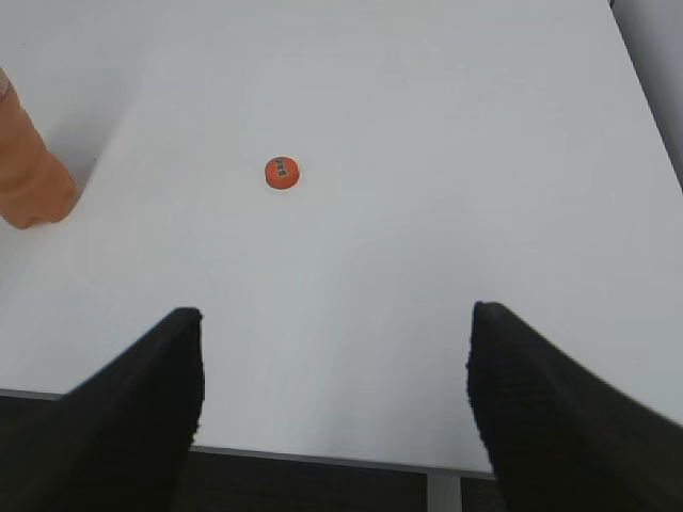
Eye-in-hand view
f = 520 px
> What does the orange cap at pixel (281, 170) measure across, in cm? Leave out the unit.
2.9
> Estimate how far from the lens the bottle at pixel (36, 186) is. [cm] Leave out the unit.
40.9
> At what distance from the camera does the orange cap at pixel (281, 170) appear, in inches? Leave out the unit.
18.0
